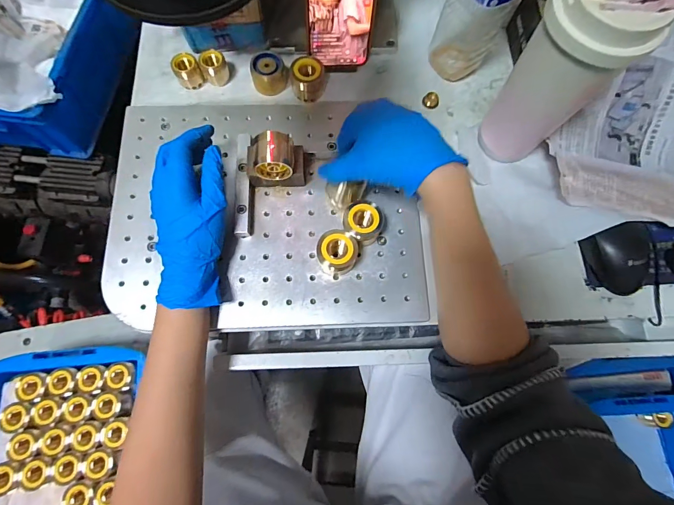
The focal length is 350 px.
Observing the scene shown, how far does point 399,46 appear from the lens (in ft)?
1.54

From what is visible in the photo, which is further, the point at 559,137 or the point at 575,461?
the point at 559,137

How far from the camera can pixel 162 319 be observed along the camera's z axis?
0.32 meters

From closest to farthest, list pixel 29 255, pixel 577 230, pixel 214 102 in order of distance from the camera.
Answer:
pixel 577 230
pixel 214 102
pixel 29 255

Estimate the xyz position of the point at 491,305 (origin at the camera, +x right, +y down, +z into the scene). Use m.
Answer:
(0.138, 0.047, 0.310)

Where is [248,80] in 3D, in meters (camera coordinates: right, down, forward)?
(-0.114, -0.221, 0.446)

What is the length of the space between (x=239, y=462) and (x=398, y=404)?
0.22 metres

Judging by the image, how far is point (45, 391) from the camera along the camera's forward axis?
0.51 metres

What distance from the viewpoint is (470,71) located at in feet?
1.49

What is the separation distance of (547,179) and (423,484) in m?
0.41

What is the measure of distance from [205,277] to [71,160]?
0.52 meters

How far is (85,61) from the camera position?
23.07 inches

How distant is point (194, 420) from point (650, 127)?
0.59 metres

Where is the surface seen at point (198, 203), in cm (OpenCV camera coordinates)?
(-13.1, -4.7, 32.9)

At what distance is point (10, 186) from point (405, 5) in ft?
2.49

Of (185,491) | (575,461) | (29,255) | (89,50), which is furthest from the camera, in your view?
(29,255)

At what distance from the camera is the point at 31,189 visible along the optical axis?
26.87 inches

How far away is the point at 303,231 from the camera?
15.19 inches

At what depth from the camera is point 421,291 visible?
0.37 m

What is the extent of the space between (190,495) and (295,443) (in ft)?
2.61

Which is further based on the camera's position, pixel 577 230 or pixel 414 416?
pixel 414 416

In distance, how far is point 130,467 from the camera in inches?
11.33
